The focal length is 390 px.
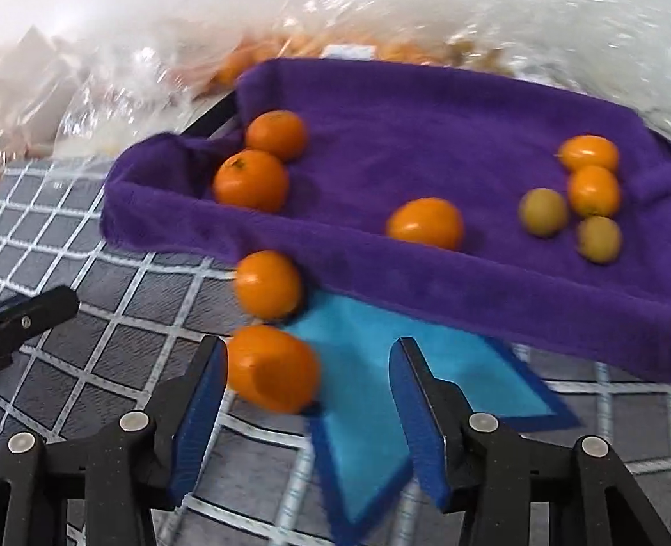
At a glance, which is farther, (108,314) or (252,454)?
(108,314)

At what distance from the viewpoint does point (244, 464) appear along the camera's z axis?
0.463ft

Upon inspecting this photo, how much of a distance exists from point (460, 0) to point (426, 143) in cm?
19.1

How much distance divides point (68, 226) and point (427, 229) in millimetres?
258

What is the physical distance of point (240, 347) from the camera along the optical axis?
0.467 feet

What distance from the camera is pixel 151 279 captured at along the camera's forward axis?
213 millimetres

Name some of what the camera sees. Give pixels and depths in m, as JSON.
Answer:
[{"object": "purple towel", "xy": [429, 143], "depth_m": 0.263}, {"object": "mid-size orange fruit", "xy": [426, 223], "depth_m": 0.178}]

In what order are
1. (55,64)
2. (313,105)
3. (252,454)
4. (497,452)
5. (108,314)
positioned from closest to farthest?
1. (497,452)
2. (252,454)
3. (108,314)
4. (313,105)
5. (55,64)

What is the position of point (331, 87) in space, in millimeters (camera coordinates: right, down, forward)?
(-2, -158, 311)

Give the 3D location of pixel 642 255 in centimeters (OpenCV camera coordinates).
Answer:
(17.8, -0.6, 17.7)

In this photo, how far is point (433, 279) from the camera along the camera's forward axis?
0.160 meters

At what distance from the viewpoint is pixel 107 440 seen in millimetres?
66

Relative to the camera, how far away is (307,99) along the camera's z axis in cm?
31.6

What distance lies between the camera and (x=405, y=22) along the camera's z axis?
33.1cm

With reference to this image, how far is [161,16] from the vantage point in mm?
431

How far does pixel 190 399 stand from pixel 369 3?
39.5 cm

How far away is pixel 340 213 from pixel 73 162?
25.5cm

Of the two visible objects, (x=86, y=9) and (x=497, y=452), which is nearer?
(x=497, y=452)
